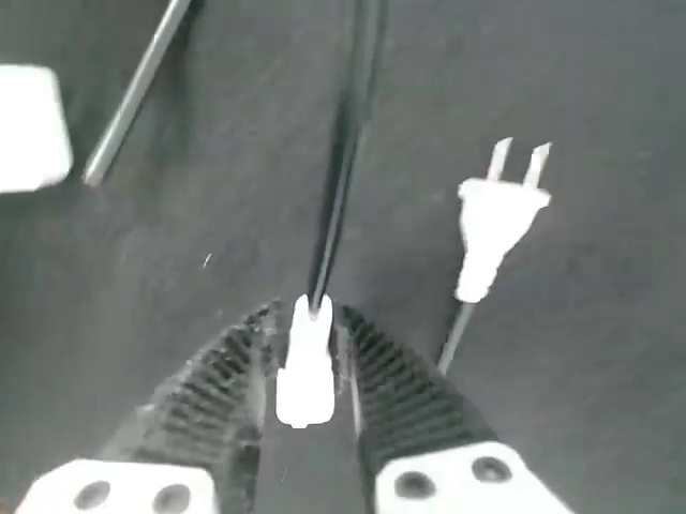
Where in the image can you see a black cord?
[339, 198]

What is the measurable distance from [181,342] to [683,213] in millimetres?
185

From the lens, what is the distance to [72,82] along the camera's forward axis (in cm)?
14.7

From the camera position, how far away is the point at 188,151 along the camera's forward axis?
6.14 inches

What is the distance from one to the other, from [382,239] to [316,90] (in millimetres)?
54

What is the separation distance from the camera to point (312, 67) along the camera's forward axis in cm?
14.9

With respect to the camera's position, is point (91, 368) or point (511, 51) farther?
point (91, 368)

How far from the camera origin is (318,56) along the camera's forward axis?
14.8 cm

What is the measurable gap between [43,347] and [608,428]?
0.223 m

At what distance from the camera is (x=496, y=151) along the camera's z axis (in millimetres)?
161

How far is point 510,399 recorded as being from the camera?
0.637 ft

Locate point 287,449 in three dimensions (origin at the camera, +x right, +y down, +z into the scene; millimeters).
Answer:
(-20, 81, 196)

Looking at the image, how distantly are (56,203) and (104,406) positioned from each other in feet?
0.259

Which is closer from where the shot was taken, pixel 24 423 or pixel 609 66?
pixel 609 66

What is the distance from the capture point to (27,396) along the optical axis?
0.600 feet

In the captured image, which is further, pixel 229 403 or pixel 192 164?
pixel 192 164

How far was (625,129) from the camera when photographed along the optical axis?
161 millimetres

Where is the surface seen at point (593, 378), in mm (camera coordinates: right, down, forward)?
(101, 52, 193)
